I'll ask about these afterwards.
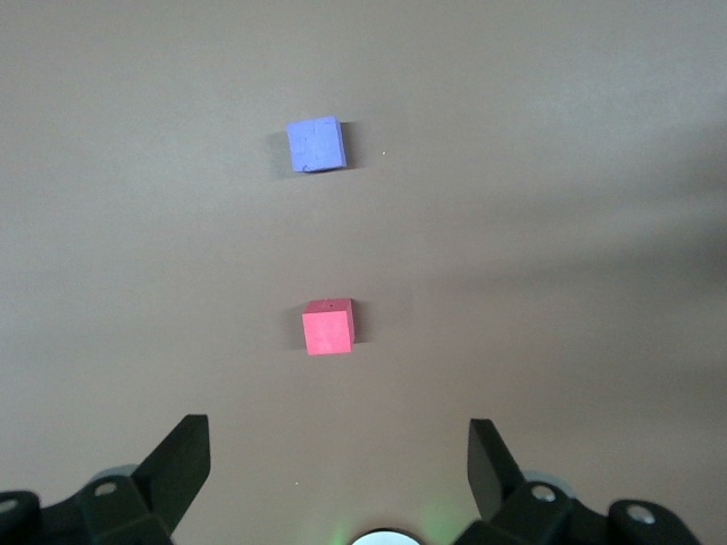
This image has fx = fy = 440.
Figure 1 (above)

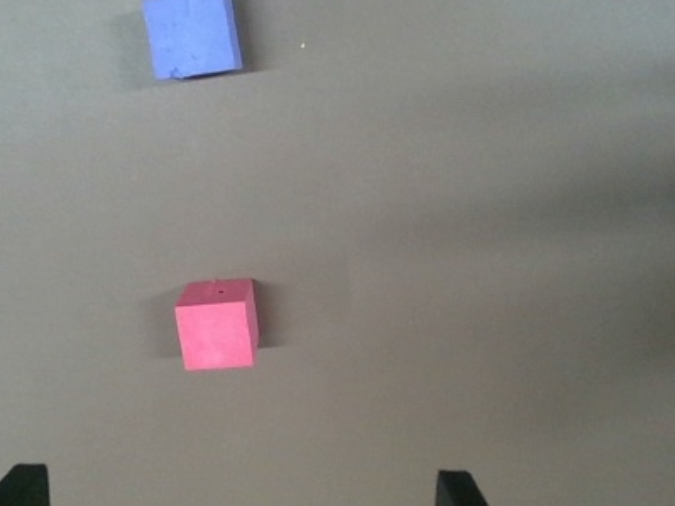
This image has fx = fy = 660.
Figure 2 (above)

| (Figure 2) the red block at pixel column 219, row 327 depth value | 21.4 inches. |
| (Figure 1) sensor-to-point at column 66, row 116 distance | 23.4 inches. |
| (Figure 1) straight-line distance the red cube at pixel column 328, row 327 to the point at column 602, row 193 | 16.1 inches. |
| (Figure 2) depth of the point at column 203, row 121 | 21.8 inches. |
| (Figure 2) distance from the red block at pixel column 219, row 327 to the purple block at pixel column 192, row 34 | 9.2 inches. |
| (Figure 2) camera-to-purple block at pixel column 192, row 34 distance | 18.9 inches. |
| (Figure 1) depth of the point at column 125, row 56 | 22.6 inches. |
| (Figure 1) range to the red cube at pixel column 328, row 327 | 23.1 inches. |
